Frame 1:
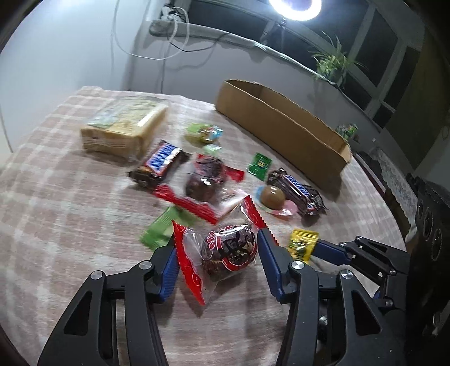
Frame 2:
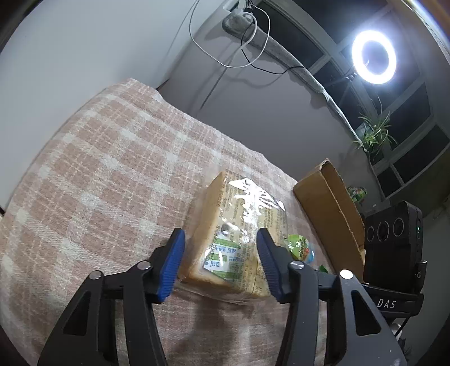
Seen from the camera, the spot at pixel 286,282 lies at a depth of 6.7 cm.
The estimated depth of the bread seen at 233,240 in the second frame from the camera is 12.2 cm.
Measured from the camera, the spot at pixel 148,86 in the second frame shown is 19.1 cm away.
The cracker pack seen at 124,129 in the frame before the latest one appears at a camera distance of 14.8 cm.
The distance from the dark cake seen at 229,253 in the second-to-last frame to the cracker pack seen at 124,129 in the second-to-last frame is 15.1 cm.
